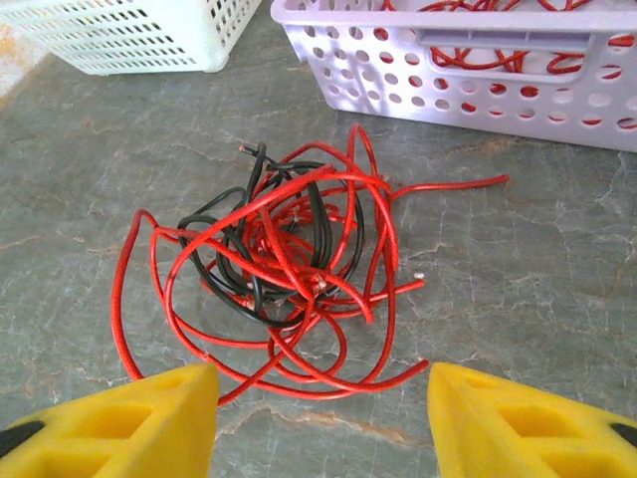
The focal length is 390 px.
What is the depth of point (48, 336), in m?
0.26
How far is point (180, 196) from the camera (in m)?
0.29
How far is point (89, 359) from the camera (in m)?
0.24
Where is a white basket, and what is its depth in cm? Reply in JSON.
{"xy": [106, 37], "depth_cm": 33.0}
